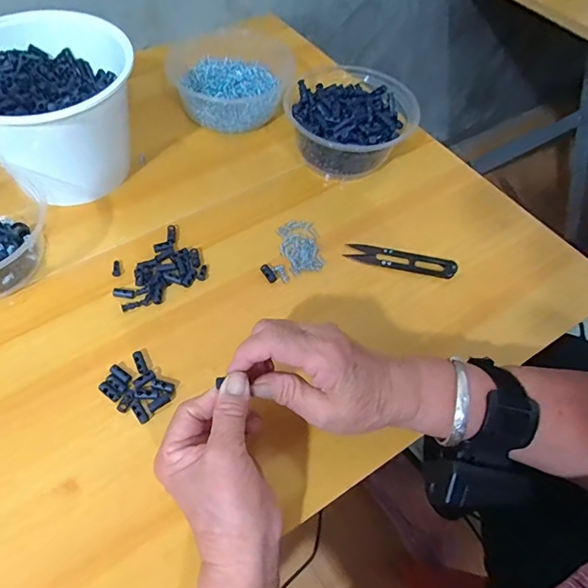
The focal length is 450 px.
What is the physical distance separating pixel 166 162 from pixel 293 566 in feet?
2.049

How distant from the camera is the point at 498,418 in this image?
302mm

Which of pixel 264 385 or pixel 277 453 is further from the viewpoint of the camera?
pixel 277 453

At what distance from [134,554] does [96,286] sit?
21.8 centimetres

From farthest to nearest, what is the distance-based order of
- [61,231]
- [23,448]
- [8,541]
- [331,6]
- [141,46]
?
[331,6]
[141,46]
[61,231]
[23,448]
[8,541]

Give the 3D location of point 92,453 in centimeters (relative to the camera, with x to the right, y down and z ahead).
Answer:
(-14.8, 11.7, 30.4)

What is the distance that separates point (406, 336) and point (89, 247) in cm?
30.0

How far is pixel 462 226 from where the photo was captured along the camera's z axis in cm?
47.0

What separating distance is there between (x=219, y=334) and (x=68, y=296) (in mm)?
134

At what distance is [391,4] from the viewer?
74.9 centimetres

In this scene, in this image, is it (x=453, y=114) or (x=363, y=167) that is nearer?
(x=363, y=167)

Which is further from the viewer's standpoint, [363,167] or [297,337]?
[363,167]

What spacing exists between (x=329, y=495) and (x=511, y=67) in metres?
0.980

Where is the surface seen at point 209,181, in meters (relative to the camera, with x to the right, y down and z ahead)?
(-0.089, -0.113, 0.461)

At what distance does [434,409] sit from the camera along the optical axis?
0.972ft

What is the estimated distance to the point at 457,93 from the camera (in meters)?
0.992

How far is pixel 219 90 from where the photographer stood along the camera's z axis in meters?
0.517

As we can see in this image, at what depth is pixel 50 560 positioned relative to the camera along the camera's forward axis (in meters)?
0.262

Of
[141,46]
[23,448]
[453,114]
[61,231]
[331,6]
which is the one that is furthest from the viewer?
[453,114]

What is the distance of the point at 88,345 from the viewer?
347 millimetres

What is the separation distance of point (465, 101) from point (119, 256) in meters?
0.884

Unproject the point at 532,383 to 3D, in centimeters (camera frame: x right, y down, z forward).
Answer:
(15.7, 6.1, 31.6)

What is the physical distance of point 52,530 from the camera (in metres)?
0.273
